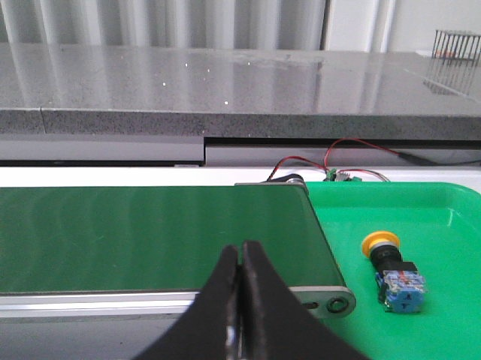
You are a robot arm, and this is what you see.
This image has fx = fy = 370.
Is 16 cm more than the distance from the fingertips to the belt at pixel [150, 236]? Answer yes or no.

no

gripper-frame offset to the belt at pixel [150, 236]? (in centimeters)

The gripper should go 7.8 cm left, 9.1 cm down and 17.6 cm forward.

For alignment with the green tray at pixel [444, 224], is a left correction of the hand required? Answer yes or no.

no

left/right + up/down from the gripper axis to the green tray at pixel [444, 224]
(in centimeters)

It's 24.5 cm right and 14.9 cm down.

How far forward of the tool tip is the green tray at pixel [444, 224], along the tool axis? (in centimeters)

30.6 cm or so.

